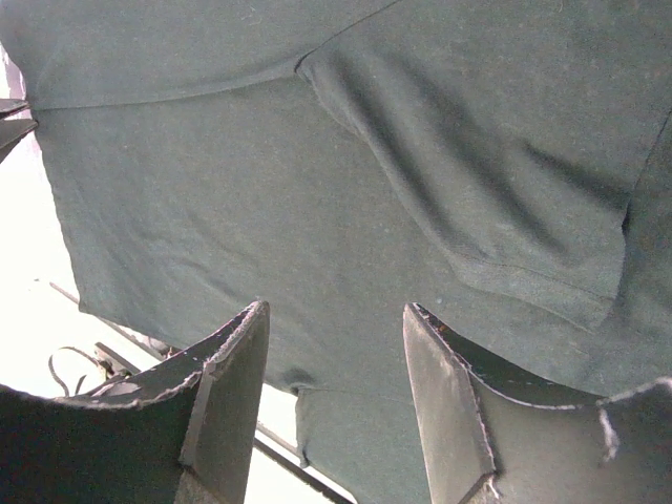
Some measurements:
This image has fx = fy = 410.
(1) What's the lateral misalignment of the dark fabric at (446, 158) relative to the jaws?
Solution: Right by 70 millimetres.
